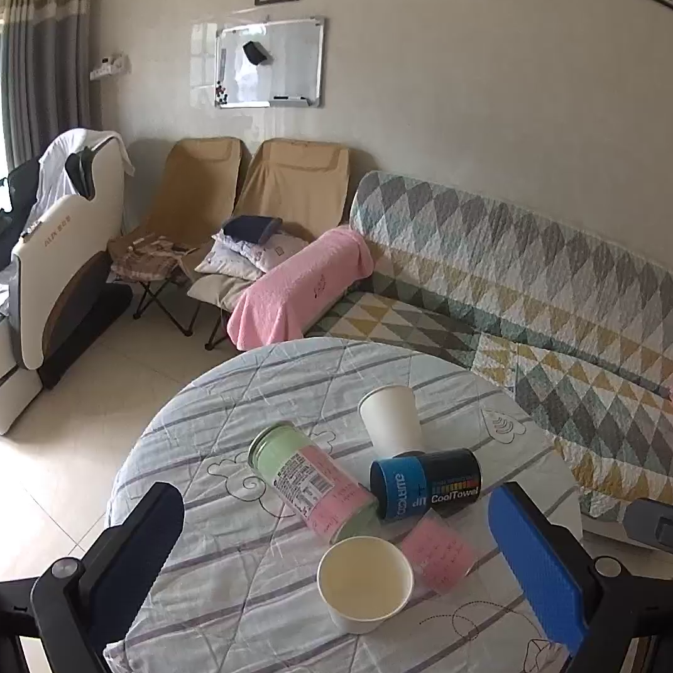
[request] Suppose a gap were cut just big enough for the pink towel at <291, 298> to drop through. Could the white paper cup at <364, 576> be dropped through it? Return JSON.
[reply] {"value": "yes"}
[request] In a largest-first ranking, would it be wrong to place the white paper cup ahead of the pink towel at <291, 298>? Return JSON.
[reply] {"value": "yes"}
